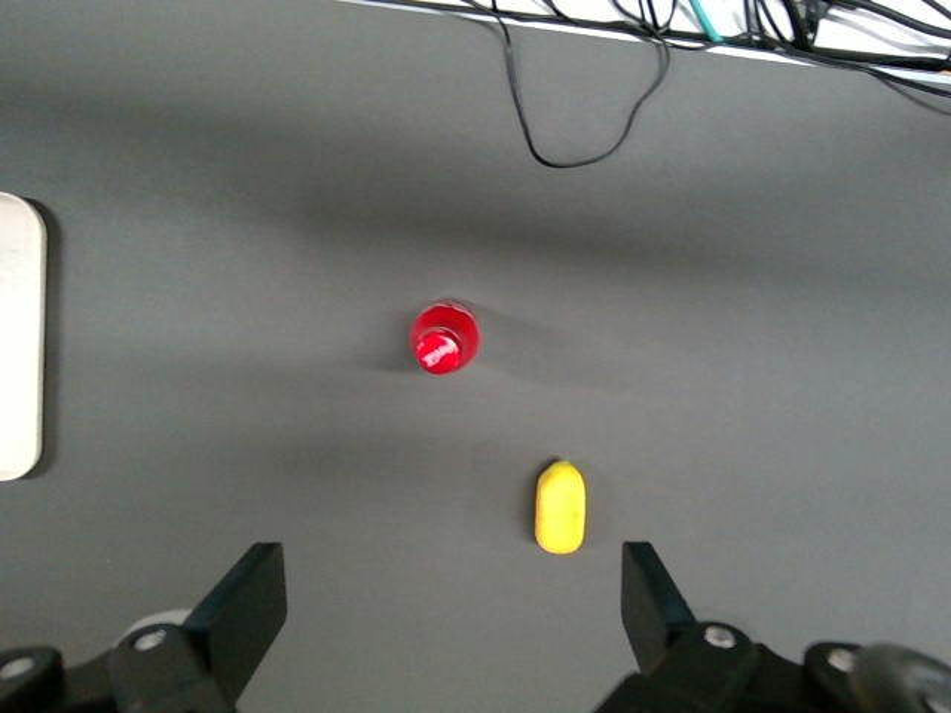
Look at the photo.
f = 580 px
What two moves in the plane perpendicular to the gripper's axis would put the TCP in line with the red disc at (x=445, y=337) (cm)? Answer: Left: 1.5 cm, up: 3.9 cm
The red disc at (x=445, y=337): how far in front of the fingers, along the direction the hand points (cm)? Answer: 21.0 cm
